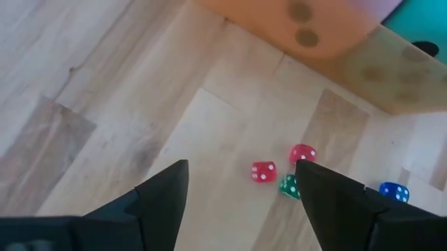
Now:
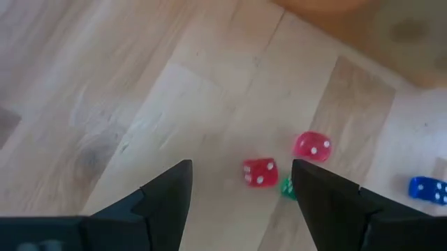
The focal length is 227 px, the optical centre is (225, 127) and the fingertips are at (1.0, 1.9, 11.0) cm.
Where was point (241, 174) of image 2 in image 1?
[250, 173]
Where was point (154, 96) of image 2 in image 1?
[188, 114]
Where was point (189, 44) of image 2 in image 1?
[215, 77]
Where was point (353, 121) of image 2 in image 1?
[335, 137]
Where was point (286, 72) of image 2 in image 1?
[284, 99]
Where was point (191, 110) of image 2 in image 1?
[214, 124]
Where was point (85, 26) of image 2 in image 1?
[142, 63]
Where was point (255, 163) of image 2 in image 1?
[260, 164]
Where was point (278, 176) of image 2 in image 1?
[276, 175]
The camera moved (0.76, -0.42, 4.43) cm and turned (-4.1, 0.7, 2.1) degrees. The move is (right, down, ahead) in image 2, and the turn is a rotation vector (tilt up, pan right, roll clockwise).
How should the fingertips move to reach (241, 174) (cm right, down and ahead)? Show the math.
Match in image 1: (250, 173)
Lens distortion: small
Corrected for the turn = (250, 173) rotated by (4.1, -0.7, -2.1) degrees = (248, 155)
Shift in y = 155 - 174 = -19 px
Pixels from centre = 155 - 127 = 28 px
Depth = (focal length * move down - pixels from centre * move ahead) / shift = (227 * (-0.42) - 28 * 4.43) / (-19) = (-95.34 - 124.04) / (-19) = -219.38 / (-19) = 11.5 cm
Right of the camera = (x - centre x) * depth / focal length = (241 - 225) * 11.5 / 227 = 0.8 cm
Down from the camera = (y - centre y) * depth / focal length = (174 - 127) * 11.5 / 227 = 2.4 cm
Offset = (right, down, depth) - fingertips = (0.8, 2.4, 11.5) - (1.0, 1.9, 11.0) = (-0.2, 0.5, 0.5) cm
If I closed now, would that point be between the fingertips? yes
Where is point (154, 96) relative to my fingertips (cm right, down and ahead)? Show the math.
Match in image 1: (188, 114)
Lens distortion: small
Corrected for the turn = (188, 114) rotated by (4.1, -0.7, -2.1) degrees = (184, 99)
Shift in x = 184 - 154 = 30 px
Pixels from centre = 184 - 225 = -41 px
Depth = (focal length * move right - pixels from centre * move ahead) / shift = (227 * 0.76 - (-41) * 4.43) / 30 = (172.52 - (-181.63)) / 30 = 354.15 / 30 = 11.8 cm
Right of the camera = (x - centre x) * depth / focal length = (154 - 225) * 11.8 / 227 = -3.7 cm
Down from the camera = (y - centre y) * depth / focal length = (96 - 127) * 11.8 / 227 = -1.6 cm
Offset = (right, down, depth) - fingertips = (-3.7, -1.6, 11.8) - (1.0, 1.9, 11.0) = (-4.7, -3.5, 0.8) cm
If I closed now, would that point be between the fingertips? no
